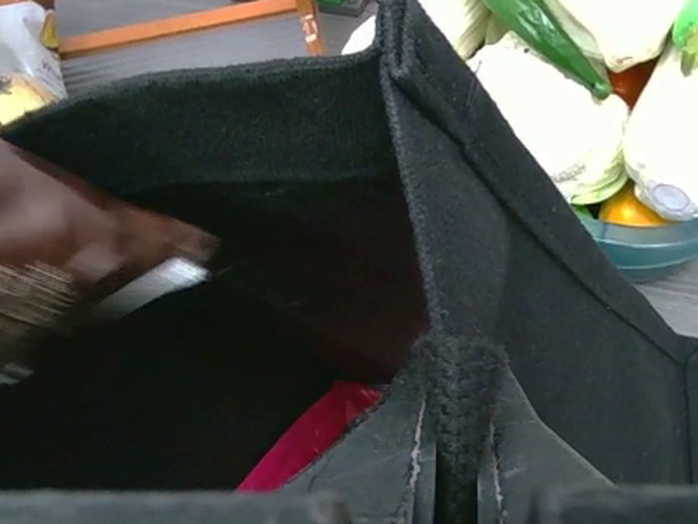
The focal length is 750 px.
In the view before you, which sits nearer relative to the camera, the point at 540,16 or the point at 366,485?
the point at 366,485

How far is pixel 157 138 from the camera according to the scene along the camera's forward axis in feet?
0.497

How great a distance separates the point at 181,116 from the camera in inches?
5.68

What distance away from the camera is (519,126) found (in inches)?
16.20

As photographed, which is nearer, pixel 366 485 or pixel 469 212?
pixel 366 485

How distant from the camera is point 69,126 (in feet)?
0.507

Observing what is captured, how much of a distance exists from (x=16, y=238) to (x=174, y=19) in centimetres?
55.3

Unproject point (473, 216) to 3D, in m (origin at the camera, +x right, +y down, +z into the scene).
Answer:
(0.021, -0.008, 0.126)

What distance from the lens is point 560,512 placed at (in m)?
0.033

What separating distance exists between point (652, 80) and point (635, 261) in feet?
0.331

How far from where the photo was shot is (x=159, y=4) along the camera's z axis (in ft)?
2.273

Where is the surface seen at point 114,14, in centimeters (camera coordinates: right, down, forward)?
(-19.7, -21.3, 69.3)

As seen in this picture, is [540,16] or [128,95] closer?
[128,95]

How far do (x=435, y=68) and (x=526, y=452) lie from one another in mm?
60

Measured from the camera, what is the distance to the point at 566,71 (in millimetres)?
403

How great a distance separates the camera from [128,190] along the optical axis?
0.551ft

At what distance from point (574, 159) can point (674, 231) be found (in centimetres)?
7.0
